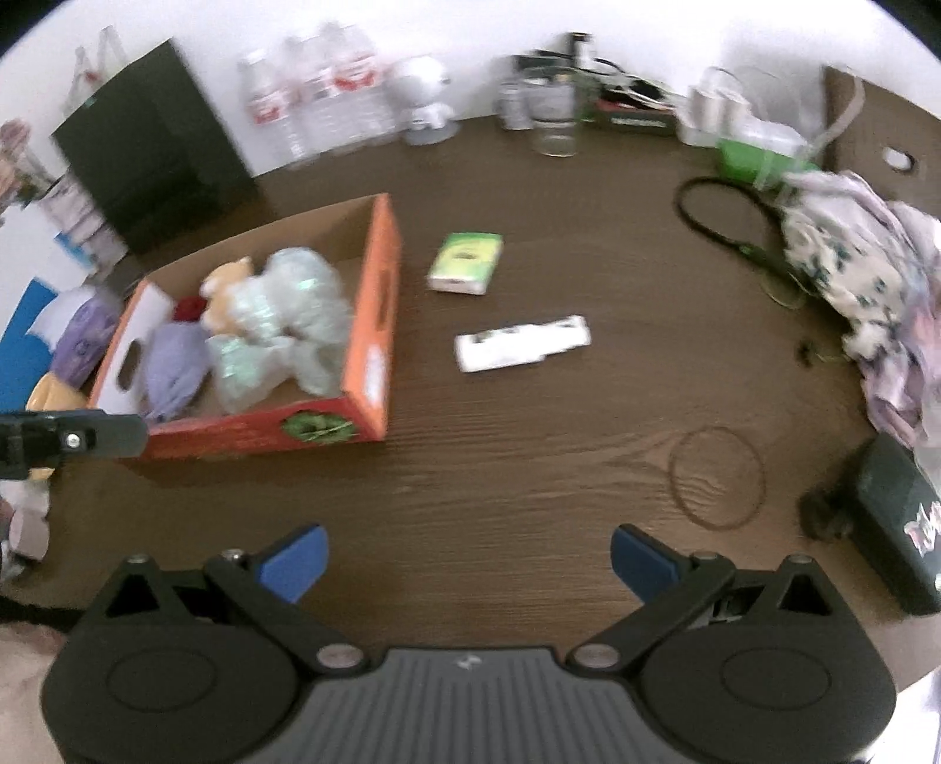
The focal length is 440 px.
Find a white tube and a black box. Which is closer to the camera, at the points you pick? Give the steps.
White tube: at (520, 343), depth ~ 31.6 cm
Black box: at (153, 147), depth ~ 41.1 cm
Depths: 31.6 < 41.1
Closer: white tube
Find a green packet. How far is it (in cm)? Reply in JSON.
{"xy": [753, 162], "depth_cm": 38.3}
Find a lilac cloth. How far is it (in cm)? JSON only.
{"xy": [176, 369], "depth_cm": 37.9}
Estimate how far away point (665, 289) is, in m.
0.349
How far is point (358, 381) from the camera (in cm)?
28.3
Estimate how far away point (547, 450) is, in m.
0.304
